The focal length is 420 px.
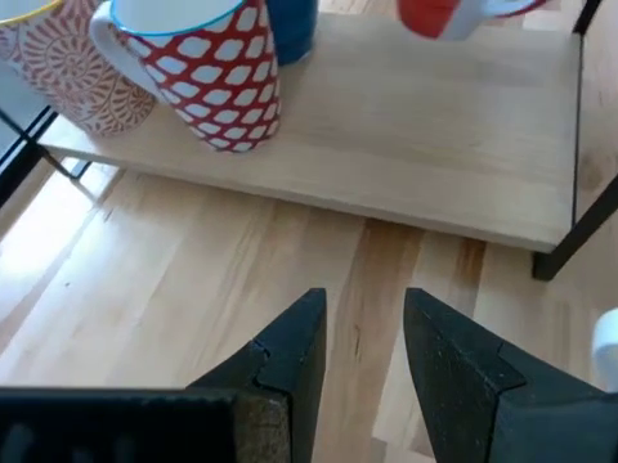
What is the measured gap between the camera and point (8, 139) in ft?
1.390

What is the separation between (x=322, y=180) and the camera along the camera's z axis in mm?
288

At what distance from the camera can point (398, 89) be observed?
320 mm

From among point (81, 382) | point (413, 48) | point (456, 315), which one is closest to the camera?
point (456, 315)

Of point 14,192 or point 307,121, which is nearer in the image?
point 307,121

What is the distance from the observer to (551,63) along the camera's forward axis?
1.010 feet

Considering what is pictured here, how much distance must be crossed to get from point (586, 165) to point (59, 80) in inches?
14.98

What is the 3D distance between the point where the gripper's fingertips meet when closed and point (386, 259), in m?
0.192

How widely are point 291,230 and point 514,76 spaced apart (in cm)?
20.6

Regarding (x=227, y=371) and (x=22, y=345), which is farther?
(x=22, y=345)

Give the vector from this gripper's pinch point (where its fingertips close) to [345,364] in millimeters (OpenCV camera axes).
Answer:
(7, 65, 156)

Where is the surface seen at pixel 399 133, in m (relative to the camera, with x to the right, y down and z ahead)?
(0.066, -0.071, 0.298)

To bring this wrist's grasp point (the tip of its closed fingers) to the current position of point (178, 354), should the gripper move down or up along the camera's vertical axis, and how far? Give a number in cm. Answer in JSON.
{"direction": "down", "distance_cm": 6.4}

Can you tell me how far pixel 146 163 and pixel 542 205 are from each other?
28.0cm

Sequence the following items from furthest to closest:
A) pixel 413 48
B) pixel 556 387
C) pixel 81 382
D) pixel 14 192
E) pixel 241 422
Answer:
pixel 14 192
pixel 413 48
pixel 81 382
pixel 556 387
pixel 241 422

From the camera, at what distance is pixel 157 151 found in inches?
12.86

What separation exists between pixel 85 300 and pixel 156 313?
2.40 inches

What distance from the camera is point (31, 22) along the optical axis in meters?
0.247

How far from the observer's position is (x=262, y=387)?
5.9cm

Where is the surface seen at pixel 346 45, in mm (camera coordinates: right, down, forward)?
(33, -159, 357)

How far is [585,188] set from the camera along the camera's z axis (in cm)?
29.9

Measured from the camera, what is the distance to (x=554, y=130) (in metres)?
0.276

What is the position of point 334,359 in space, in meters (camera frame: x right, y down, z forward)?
(0.016, 0.082, 0.267)

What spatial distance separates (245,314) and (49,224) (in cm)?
20.2

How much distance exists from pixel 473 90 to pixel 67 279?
344 mm

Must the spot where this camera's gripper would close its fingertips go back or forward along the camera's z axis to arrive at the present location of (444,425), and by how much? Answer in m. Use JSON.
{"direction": "back", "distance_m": 0.031}
